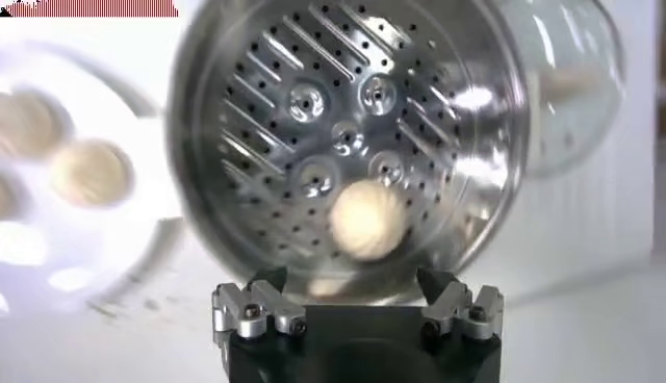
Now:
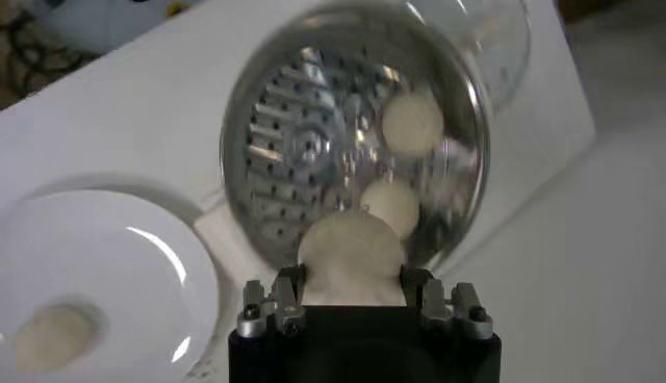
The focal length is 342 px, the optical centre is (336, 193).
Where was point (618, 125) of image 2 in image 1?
out of view
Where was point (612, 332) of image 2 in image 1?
out of view
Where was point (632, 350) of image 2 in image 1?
out of view
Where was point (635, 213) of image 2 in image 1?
out of view
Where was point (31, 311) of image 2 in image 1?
out of view
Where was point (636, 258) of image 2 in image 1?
out of view
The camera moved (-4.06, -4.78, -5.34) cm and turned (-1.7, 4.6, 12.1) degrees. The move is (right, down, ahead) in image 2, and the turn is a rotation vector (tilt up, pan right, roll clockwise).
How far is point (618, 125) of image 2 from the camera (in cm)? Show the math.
Match in image 1: out of view, so can't triangulate
Estimated depth ~ 77.3 cm
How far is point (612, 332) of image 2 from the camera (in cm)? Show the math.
Match in image 1: out of view, so can't triangulate
Estimated depth ~ 42.2 cm
